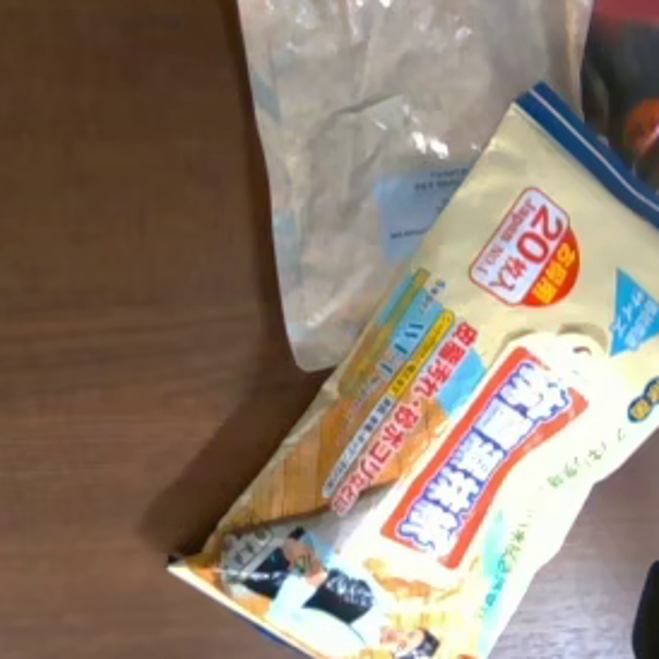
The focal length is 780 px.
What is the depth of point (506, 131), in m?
0.274
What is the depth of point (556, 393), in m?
0.281
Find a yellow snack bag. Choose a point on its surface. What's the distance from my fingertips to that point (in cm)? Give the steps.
Where the fingertips would meet: at (251, 609), depth ~ 9.5 cm
Yellow snack bag: at (571, 309), depth ~ 27.4 cm
Forward = object depth - fingertip depth = 27.4 - 9.5 = 17.9 cm
Right of the fingertips ~ 11.1 cm
Down from the fingertips ~ -4.2 cm
Total distance = sqrt(forward**2 + right**2 + down**2) = sqrt(17.9**2 + 11.1**2 + (-4.2)**2) = 21.5 cm
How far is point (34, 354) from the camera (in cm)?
29.8
